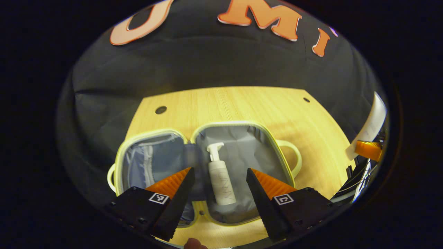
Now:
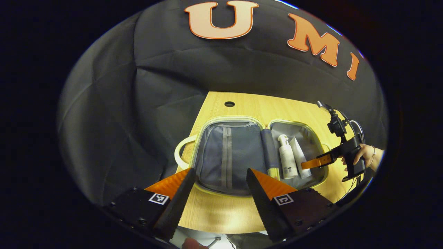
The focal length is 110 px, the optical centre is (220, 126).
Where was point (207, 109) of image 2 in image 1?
[136, 122]
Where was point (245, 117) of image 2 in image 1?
[165, 129]
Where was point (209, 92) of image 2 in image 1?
[143, 99]
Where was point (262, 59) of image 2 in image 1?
[187, 46]
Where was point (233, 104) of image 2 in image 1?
[165, 109]
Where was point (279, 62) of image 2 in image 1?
[211, 44]
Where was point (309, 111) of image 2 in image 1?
[266, 99]
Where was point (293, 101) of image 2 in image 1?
[244, 89]
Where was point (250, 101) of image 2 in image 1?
[186, 101]
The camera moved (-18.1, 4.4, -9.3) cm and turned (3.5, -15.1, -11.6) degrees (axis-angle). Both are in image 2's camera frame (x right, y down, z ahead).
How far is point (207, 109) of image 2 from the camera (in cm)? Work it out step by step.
Match in image 1: (136, 122)
Lens distortion: too large to triangulate
Depth by eye ≈ 58.6 cm
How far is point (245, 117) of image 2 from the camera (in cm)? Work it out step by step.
Match in image 1: (165, 129)
Lens distortion: too large to triangulate
Depth by eye ≈ 42.6 cm
